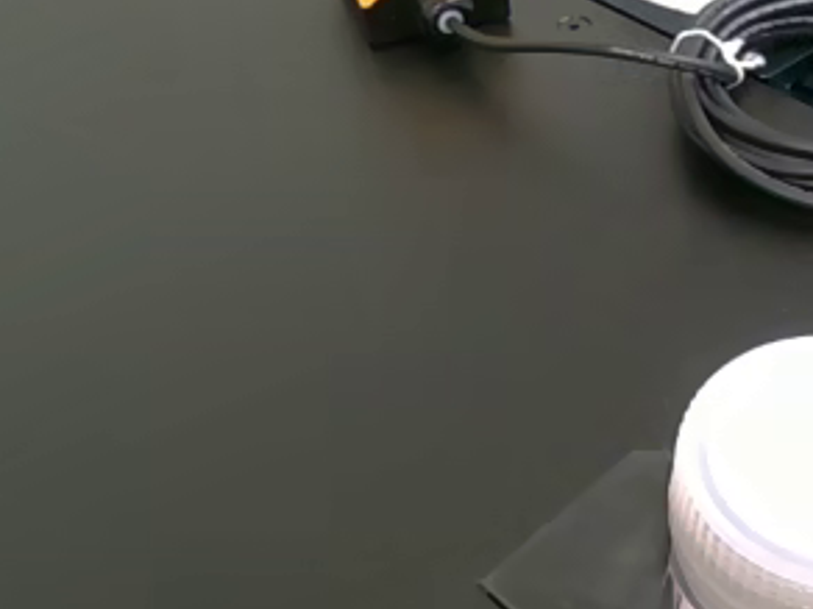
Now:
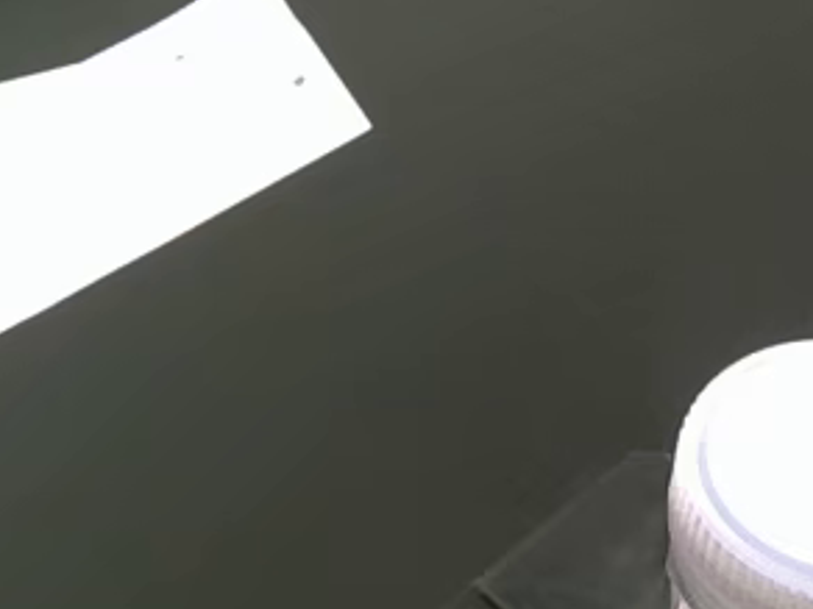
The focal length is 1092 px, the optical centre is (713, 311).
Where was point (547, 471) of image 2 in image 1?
out of view
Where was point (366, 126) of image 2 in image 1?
out of view
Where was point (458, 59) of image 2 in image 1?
[80, 319]
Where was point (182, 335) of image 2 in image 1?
out of view
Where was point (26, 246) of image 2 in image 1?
out of view
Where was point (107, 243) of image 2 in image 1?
out of view
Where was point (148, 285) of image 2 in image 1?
out of view
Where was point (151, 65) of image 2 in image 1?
out of view
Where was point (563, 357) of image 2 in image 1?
out of view
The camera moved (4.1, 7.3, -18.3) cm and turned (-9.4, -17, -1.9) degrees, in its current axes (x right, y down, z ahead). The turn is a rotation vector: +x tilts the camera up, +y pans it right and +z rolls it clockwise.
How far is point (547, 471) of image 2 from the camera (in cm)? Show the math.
In image 1: out of view, so can't triangulate
Estimated depth: about 44.0 cm
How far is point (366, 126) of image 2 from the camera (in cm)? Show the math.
In image 1: out of view, so can't triangulate
Estimated depth: about 60.4 cm
